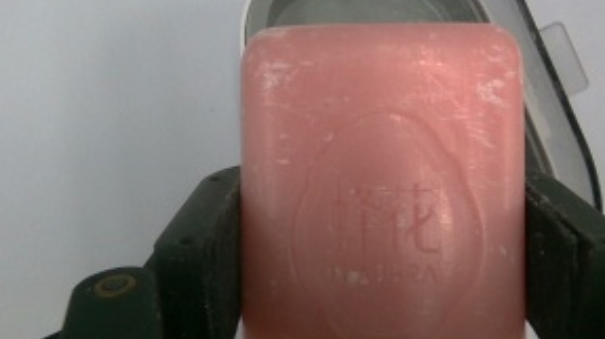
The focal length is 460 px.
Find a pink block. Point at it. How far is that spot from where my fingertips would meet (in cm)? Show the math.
Where the fingertips would meet: at (374, 213), depth ≈ 11.2 cm
Pink block: at (384, 287), depth ≈ 8.3 cm
Forward = object depth − fingertip depth = 8.3 − 11.2 = -2.9 cm
Right of the fingertips ≈ 0.0 cm
Down from the fingertips ≈ 1.1 cm
Total distance = √(forward² + right² + down²) = √((-2.9)² + 0.0² + 1.1²) = 3.1 cm
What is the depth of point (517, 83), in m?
0.086
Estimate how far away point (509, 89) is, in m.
0.085
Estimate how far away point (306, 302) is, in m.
0.084
